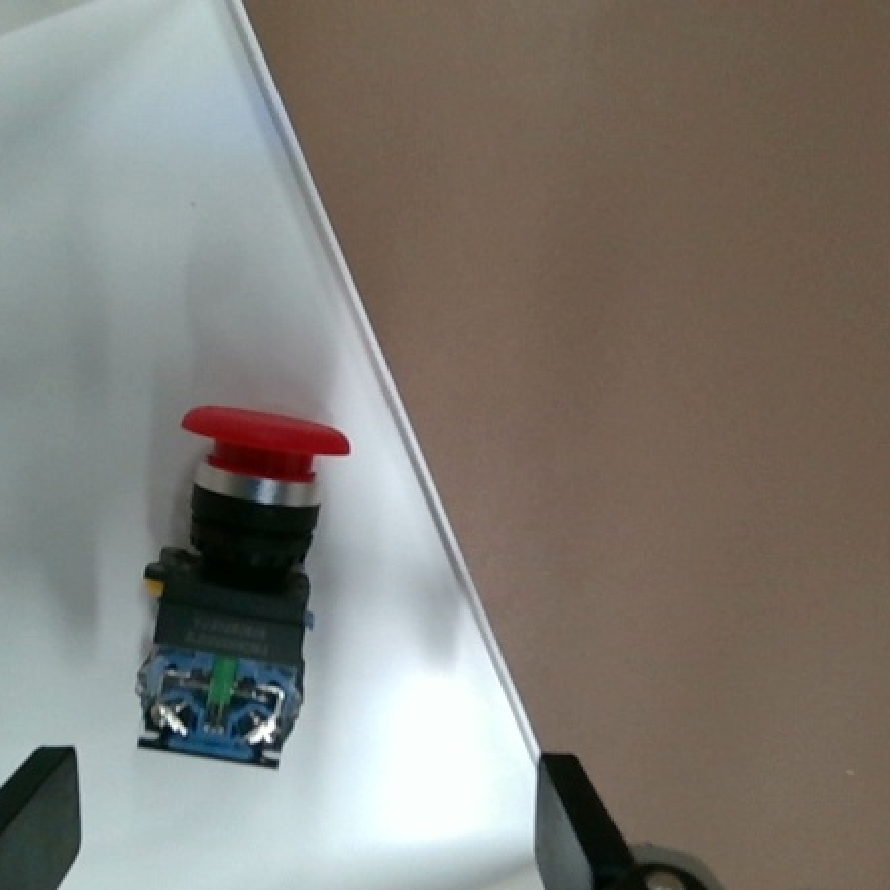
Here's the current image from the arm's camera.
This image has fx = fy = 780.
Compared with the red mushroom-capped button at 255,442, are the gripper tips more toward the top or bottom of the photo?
Bottom
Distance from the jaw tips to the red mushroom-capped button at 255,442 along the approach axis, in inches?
0.5 inches
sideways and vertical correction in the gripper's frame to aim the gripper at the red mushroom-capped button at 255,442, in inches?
Left: 0.5 inches / up: 2.7 inches
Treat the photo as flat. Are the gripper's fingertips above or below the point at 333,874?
Above
